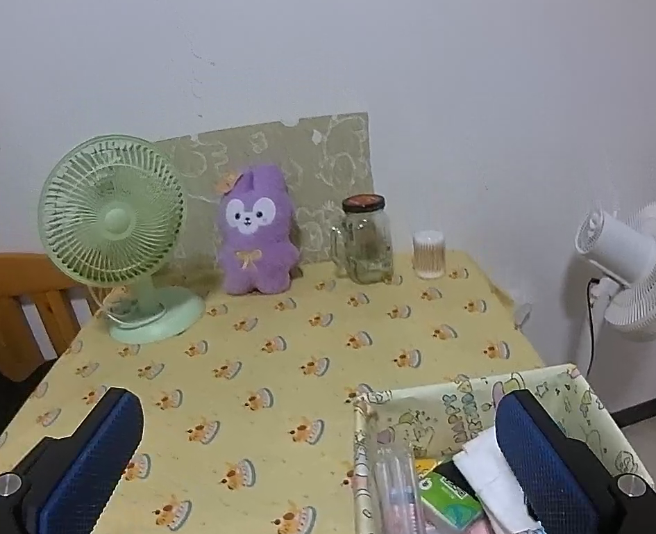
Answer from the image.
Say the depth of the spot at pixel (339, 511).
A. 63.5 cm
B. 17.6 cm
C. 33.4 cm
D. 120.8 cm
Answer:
C
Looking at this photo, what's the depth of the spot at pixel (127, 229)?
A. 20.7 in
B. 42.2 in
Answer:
A
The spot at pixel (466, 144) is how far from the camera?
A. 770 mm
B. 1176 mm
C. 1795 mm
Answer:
A
